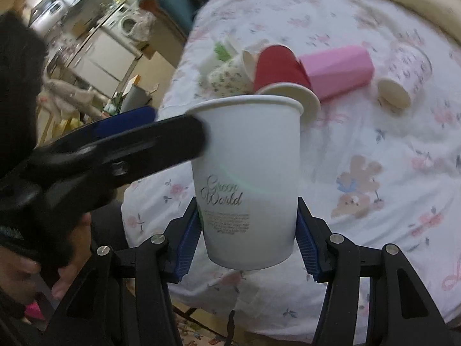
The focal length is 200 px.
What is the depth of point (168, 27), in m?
0.506
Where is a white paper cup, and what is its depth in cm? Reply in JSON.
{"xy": [247, 171], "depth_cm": 8.2}
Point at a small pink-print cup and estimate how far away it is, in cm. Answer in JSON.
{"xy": [399, 88], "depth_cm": 16.6}
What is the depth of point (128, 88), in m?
1.815
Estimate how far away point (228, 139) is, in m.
0.081
